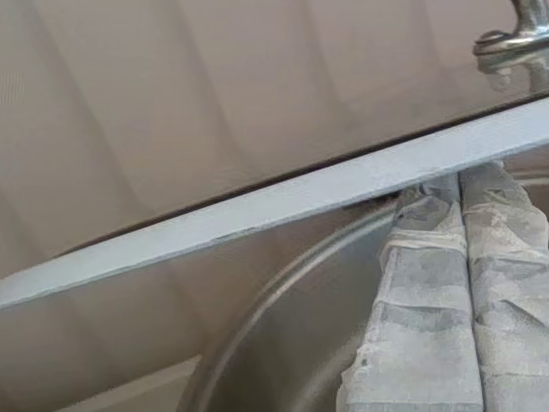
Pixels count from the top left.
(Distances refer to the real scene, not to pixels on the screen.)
The distance separating pixel (178, 389) and pixel (171, 314) is roughly 5.4 cm.
The estimated depth of pixel (61, 15) from the camera is 38.6 cm.
Measured from the camera, the closer of pixel (343, 300) and pixel (171, 314) is pixel (343, 300).
From the viewpoint of this photo, pixel (279, 328) is 36.8 cm away.
The picture puts pixel (359, 120) at a depth of 42.9 cm.
From the viewpoint of this photo, pixel (178, 389) is 47.7 cm away.
The straight-line distance between pixel (359, 120) and pixel (279, 328) is 15.0 cm.
